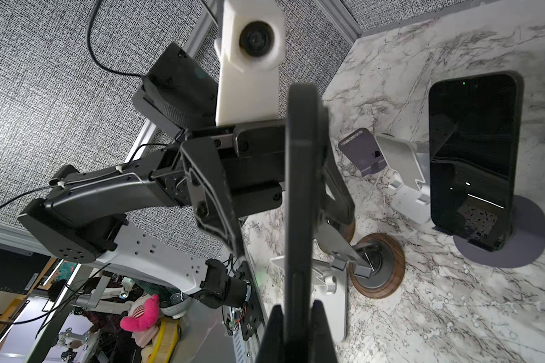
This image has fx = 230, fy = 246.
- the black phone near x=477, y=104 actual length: 14.4 cm.
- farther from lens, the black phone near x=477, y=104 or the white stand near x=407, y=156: The white stand.
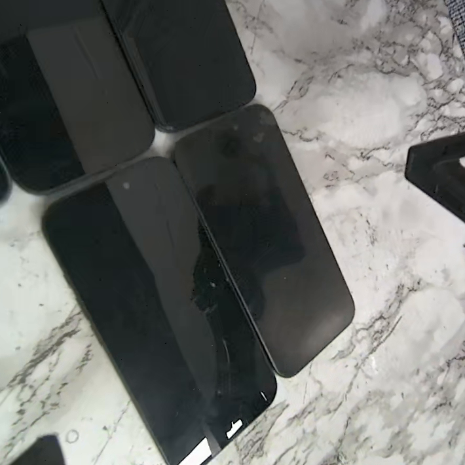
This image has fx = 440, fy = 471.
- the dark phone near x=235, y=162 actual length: 14.6 cm.
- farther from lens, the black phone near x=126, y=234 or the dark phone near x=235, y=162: The dark phone.
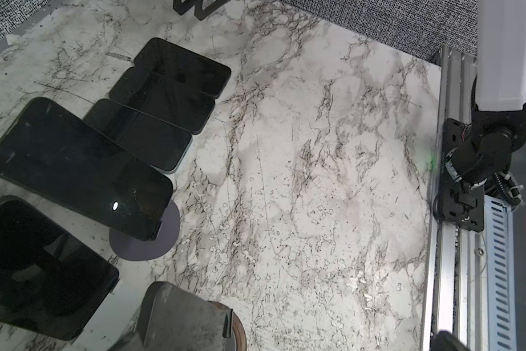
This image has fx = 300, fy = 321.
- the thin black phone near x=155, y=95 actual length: 15.0 cm.
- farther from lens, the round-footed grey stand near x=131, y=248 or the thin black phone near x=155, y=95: The thin black phone.
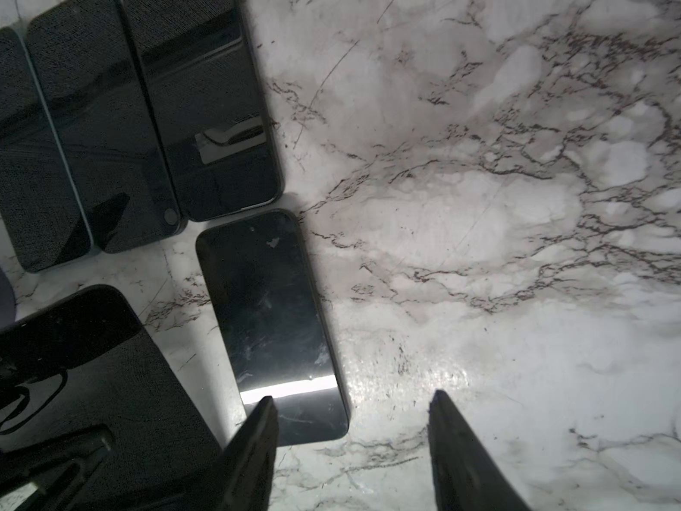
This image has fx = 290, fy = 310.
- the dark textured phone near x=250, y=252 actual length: 14.6 cm.
